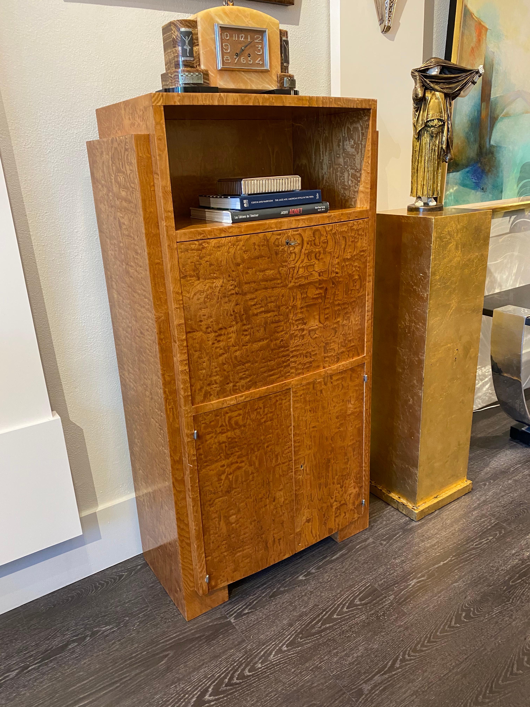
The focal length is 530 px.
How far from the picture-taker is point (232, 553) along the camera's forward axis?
1.63 metres

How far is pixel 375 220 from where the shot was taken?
67.7 inches

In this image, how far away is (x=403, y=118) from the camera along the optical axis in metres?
2.20

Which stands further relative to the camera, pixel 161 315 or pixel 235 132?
pixel 235 132

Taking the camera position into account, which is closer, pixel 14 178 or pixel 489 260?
pixel 14 178

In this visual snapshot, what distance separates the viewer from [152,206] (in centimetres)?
127

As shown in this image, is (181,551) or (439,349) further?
(439,349)

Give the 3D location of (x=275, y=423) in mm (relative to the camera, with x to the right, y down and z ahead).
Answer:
(32, 210, 1604)

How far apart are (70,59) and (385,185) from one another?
4.19 feet

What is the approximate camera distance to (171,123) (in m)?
1.61

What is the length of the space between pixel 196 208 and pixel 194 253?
299 millimetres

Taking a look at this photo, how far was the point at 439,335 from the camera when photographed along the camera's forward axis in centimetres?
187

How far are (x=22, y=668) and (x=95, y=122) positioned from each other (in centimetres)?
159

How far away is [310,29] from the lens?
1.88 meters

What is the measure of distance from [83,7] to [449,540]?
206 centimetres

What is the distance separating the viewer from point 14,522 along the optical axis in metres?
1.59

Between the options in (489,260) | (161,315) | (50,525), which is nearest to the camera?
(161,315)

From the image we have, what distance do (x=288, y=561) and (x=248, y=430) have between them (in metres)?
0.62

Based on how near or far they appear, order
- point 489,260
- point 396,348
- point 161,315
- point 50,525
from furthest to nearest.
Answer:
point 489,260 > point 396,348 > point 50,525 > point 161,315

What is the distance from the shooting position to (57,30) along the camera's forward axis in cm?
144

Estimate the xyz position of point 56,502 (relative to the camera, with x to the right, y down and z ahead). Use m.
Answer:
(-0.64, 0.46, 1.64)

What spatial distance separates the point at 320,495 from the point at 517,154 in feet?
6.74

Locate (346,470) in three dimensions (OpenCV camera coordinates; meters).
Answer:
(0.28, 0.40, 1.84)
